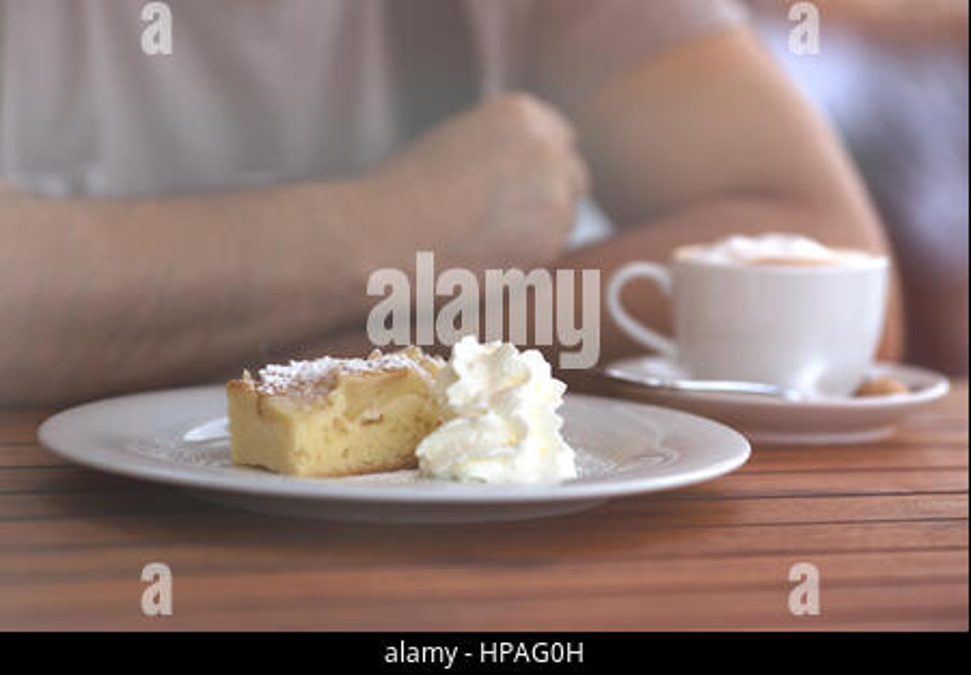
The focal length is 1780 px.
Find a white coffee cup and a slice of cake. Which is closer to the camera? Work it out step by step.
White coffee cup: pixel (767, 320), depth ~ 79.1 cm
Slice of cake: pixel (335, 415), depth ~ 62.7 cm
Comparison: 62.7 < 79.1
Closer: slice of cake
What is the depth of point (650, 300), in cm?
93.6
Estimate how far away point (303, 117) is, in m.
1.085
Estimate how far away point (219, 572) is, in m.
0.562
